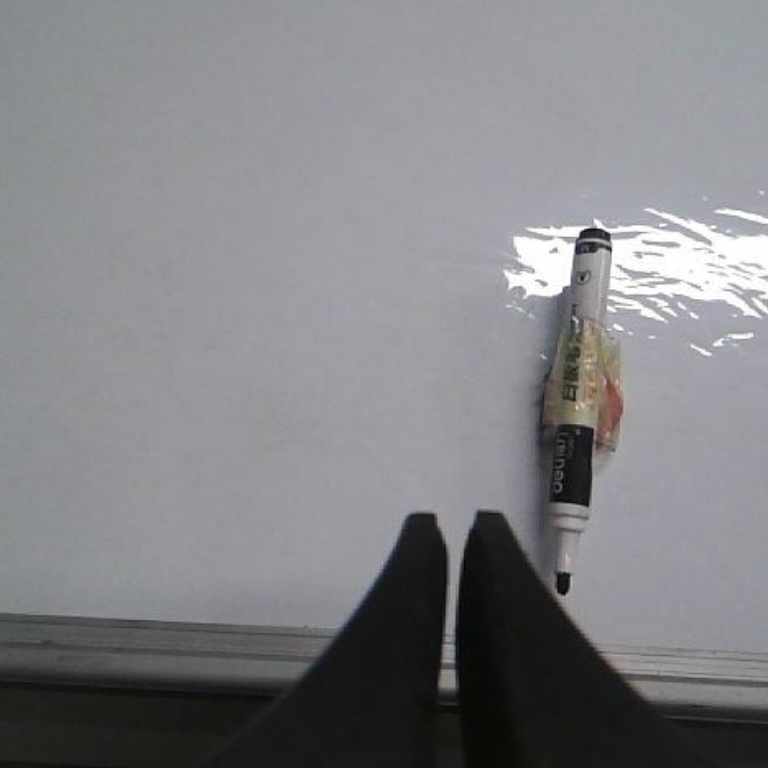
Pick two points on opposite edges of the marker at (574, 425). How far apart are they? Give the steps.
Physical span ≈ 13.5 cm
Edge pixels: (566, 593), (585, 230)
Span in the image = √((585 − 566)² + (593 − 230)²) = 363 px
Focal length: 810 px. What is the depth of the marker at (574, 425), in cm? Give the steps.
Depth = focal length × physical span ÷ span in the image = 810 × 13.5 ÷ 363 = 30.1 cm
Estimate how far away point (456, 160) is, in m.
0.358
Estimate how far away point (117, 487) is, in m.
0.301
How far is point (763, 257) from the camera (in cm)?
34.5
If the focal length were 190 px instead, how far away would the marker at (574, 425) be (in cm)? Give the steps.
Depth = focal length × physical span ÷ span in the image = 190 × 13.5 ÷ 363 = 7.1 cm
